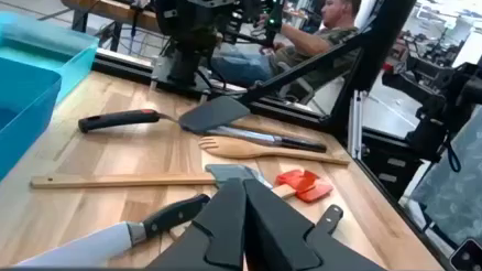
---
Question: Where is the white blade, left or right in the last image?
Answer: Left.

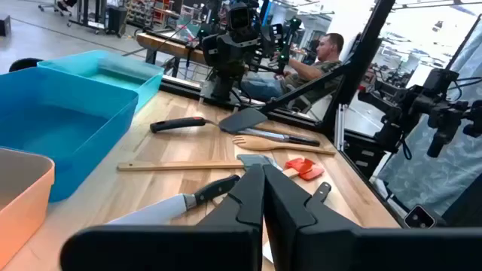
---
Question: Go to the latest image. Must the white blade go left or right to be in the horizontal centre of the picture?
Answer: Right.

